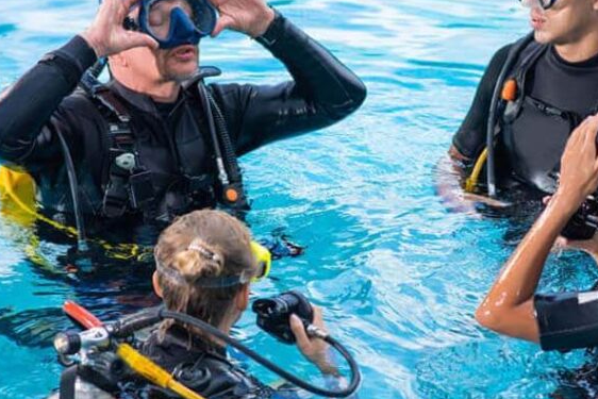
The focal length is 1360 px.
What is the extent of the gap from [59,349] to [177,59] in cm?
176

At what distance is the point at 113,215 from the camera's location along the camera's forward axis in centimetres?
503

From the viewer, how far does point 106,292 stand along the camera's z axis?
16.5 ft

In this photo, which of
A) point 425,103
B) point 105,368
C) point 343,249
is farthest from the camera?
point 425,103

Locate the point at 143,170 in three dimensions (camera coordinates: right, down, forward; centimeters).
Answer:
(-57, -11, 500)

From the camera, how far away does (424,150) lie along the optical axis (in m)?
6.79

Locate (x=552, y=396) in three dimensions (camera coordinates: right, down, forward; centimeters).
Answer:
(83, 64, 438)

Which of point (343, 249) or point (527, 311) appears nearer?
point (527, 311)

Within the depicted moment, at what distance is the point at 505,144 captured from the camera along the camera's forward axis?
575 centimetres

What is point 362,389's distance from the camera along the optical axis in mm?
4730

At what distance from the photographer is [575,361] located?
4822mm

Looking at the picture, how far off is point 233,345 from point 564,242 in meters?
1.40

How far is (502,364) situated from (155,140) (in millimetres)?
1533

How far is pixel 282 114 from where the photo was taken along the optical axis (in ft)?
17.7

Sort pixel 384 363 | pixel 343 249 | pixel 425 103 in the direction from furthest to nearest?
pixel 425 103 > pixel 343 249 > pixel 384 363

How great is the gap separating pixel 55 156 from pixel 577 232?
1.90 m

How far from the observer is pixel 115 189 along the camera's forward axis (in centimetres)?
499

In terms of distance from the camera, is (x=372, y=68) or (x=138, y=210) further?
(x=372, y=68)

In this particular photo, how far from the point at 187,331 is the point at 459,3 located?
5798mm

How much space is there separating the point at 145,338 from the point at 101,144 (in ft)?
4.26

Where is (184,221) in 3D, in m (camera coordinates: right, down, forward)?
(-0.32, 0.06, 3.76)

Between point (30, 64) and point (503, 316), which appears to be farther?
point (30, 64)

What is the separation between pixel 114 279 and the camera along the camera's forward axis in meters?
5.05
